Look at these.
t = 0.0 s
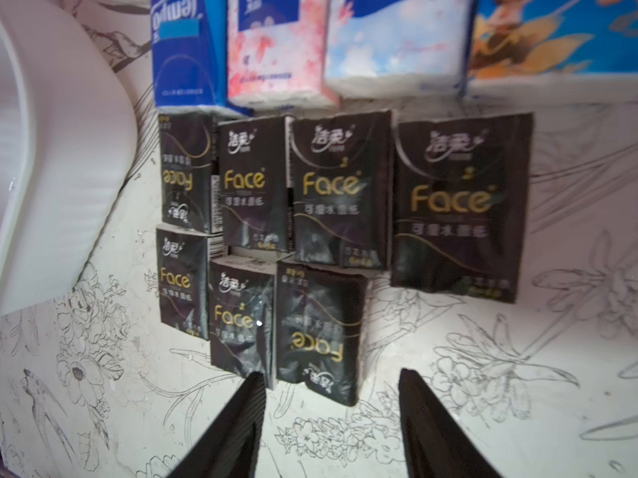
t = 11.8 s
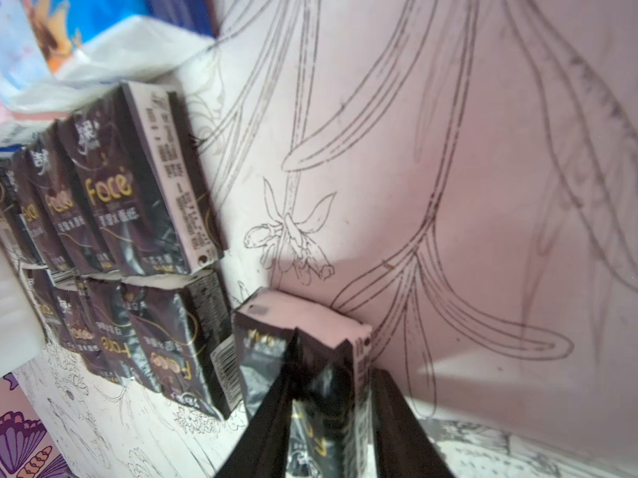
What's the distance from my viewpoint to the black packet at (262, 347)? 9.3 centimetres
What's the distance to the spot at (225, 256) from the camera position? 12.2 centimetres
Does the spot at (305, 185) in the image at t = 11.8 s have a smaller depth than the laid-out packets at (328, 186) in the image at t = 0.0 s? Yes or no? yes
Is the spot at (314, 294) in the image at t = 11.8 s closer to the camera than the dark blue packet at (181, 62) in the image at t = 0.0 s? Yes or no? yes
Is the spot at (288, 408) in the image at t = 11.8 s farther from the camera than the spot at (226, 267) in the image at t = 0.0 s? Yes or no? no
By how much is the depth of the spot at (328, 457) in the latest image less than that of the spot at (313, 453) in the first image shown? 8.6 centimetres
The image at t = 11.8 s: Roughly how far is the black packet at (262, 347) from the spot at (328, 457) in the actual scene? 3.9 centimetres
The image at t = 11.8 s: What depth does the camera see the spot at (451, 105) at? 6.2 centimetres
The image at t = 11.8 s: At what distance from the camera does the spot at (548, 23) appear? 4.9 centimetres
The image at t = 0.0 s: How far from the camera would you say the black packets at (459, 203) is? 9.5 centimetres
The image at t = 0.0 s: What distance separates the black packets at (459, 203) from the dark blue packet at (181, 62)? 14.7 centimetres
